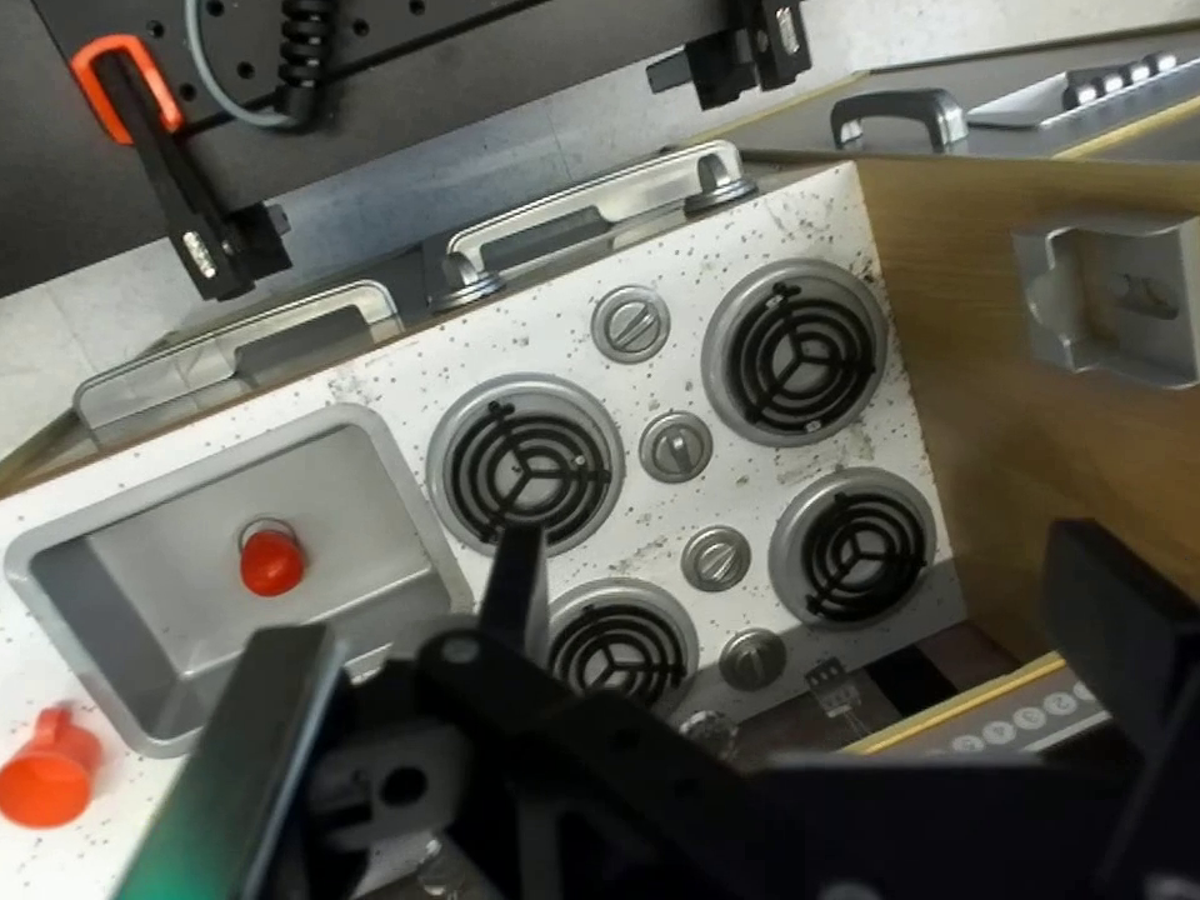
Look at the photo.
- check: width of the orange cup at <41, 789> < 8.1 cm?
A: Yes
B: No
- A
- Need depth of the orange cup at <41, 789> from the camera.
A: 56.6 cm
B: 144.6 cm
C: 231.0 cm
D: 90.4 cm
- A
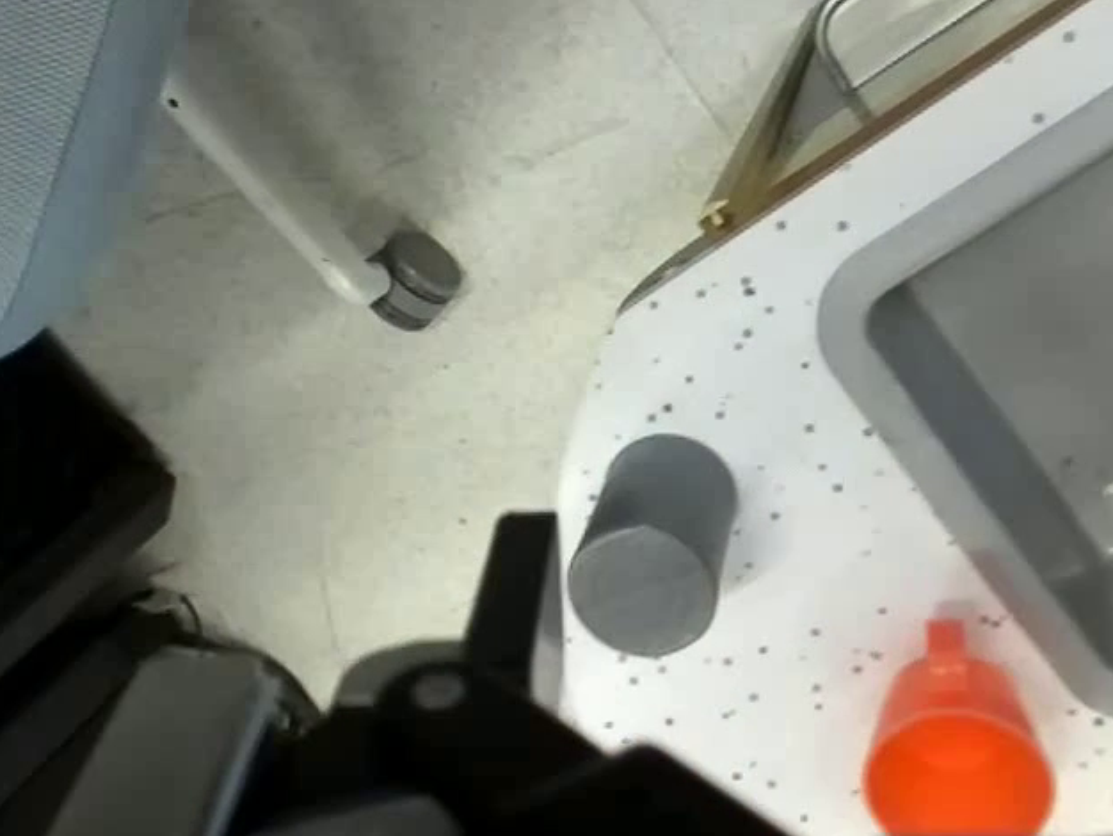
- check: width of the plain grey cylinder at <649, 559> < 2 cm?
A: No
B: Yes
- A
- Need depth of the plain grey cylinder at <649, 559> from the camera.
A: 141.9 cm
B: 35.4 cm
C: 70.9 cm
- B
